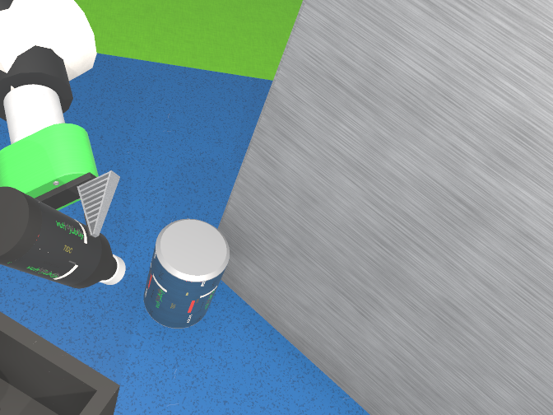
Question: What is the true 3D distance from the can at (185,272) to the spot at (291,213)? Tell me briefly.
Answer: approx 11.5 cm

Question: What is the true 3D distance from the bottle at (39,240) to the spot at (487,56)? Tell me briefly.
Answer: approx 33.6 cm

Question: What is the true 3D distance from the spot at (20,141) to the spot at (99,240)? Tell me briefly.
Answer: approx 11.8 cm

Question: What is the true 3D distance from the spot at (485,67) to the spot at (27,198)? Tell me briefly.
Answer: approx 33.1 cm

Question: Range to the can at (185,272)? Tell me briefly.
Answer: Looks like 50.8 cm.

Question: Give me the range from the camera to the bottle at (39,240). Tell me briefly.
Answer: Estimated at 40.2 cm.

